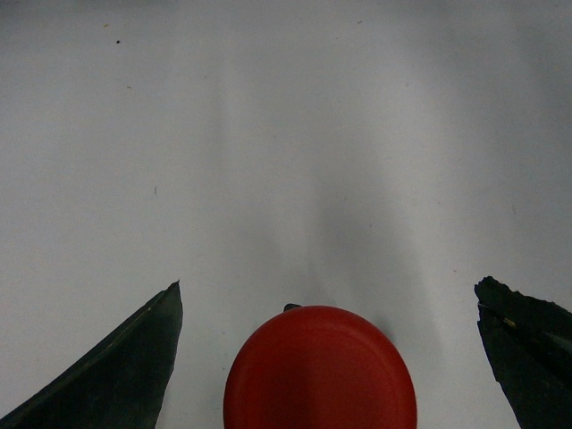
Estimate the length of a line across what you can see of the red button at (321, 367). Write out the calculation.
True span ≈ 3.8 cm
Edges: (231, 367), (406, 367)
Span in pixels = 406 - 231 = 175 px
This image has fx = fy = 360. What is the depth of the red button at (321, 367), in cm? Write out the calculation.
Distance from the camera = focal length × true span / span in pixels = 360 × 3.8 / 175 = 7.8 cm
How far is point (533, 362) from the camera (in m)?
0.08
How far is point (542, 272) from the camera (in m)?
0.14
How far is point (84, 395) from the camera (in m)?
0.07
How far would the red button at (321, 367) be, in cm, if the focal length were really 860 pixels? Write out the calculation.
Distance from the camera = focal length × true span / span in pixels = 860 × 3.8 / 175 = 18.7 cm
